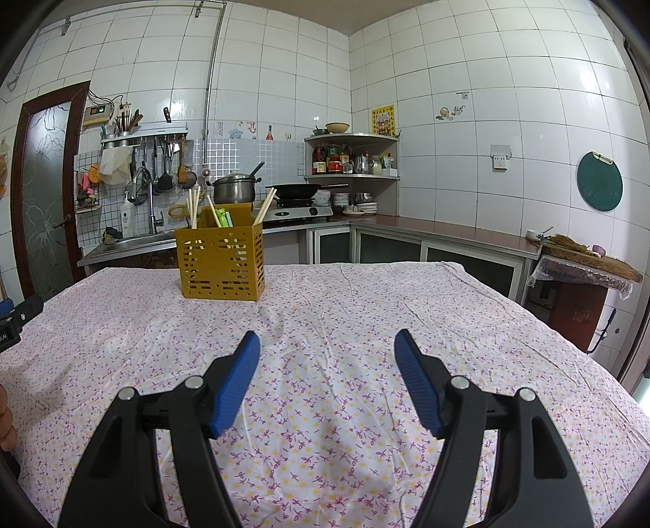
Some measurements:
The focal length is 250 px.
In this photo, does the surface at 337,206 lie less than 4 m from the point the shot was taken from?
yes
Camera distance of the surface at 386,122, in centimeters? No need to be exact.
182
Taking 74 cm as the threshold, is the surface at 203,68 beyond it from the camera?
yes
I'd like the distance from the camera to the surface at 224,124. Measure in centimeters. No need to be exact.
144
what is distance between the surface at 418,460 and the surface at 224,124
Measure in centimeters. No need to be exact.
189
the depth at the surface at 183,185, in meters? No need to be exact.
1.34
